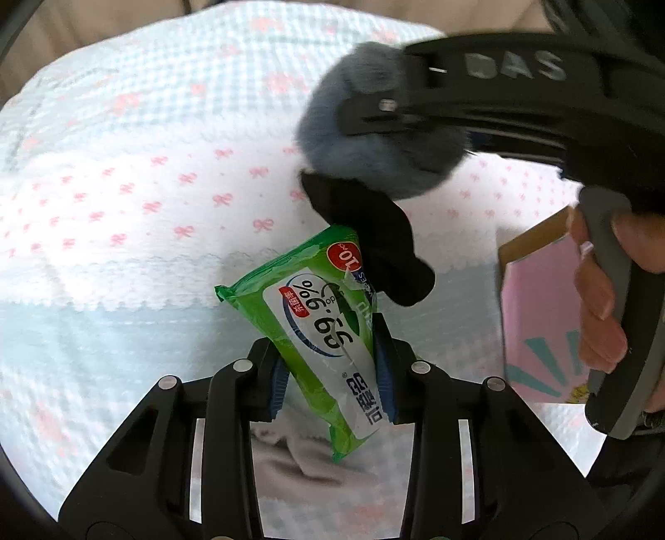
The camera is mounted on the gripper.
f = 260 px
<question>Give the pixel coordinates of a bed.</question>
<answer>(125, 208)</answer>
<question>Give the pixel coordinates of a green wipes pack.</question>
<answer>(316, 324)</answer>
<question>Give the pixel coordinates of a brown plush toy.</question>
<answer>brown plush toy not found</answer>
